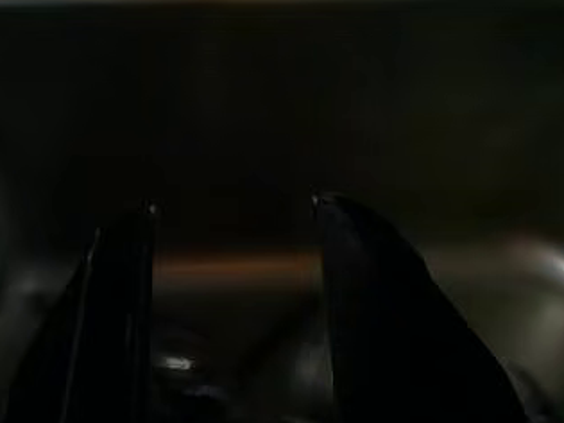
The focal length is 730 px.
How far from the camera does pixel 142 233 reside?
9.7 cm

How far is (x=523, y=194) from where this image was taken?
0.475m

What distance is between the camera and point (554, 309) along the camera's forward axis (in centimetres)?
49.3

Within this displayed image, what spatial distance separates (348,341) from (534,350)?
0.422 meters

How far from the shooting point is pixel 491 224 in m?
0.490

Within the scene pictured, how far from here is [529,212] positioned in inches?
19.11

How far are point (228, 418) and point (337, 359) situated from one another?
343 mm

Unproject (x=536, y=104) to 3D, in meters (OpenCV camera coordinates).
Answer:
(0.142, -0.062, 0.428)

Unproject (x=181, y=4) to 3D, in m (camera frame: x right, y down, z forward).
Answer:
(-0.049, -0.101, 0.341)

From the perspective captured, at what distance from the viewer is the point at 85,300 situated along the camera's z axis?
8.2 centimetres

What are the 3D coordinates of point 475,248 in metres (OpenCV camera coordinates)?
(0.122, 0.022, 0.495)

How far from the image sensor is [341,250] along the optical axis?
0.103m

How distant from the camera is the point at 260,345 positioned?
45.4cm

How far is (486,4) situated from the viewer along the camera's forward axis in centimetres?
37.8

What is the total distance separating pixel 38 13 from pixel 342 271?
275 mm
